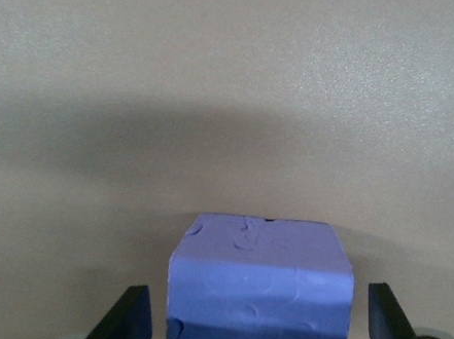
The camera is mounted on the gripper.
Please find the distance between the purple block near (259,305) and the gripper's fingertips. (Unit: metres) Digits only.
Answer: 0.043
